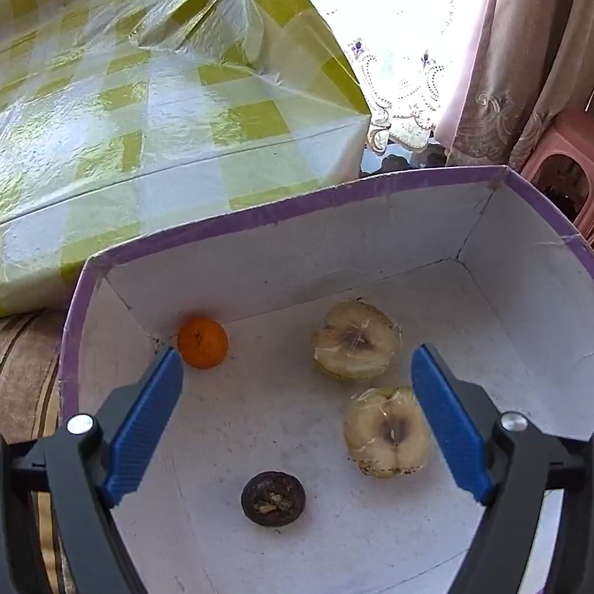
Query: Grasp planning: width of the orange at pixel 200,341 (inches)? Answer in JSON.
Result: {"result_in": 1.4}
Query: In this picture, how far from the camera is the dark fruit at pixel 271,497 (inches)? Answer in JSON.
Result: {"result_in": 7.2}
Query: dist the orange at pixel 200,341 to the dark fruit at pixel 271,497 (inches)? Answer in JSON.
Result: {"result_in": 4.5}
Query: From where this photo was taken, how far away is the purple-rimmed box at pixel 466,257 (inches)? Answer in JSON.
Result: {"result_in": 12.1}
